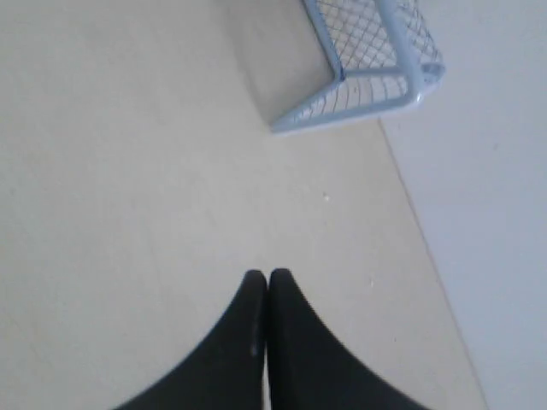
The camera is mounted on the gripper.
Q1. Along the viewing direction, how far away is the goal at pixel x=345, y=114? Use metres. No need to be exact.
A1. 0.24 metres

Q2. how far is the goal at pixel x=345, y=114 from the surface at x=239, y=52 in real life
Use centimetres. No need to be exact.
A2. 9 centimetres

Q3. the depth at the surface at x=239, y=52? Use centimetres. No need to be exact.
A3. 28 centimetres

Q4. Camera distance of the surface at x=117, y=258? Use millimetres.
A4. 230 millimetres

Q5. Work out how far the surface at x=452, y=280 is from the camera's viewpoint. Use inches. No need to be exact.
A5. 16 inches

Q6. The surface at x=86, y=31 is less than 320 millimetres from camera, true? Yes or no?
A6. yes

